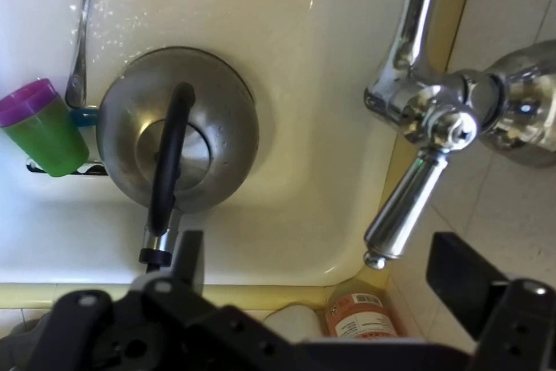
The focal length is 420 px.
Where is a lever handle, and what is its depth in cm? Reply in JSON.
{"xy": [392, 226], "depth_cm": 19.7}
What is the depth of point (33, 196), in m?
0.56
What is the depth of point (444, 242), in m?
0.15
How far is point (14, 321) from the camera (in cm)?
46.7
